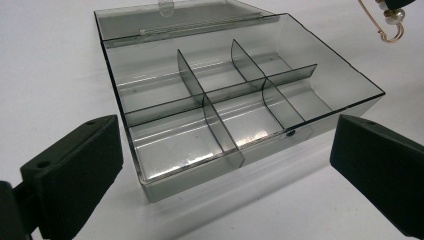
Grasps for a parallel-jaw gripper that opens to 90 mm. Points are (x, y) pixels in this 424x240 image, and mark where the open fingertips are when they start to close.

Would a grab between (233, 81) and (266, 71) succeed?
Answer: Yes

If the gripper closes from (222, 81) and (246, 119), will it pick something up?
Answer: Yes

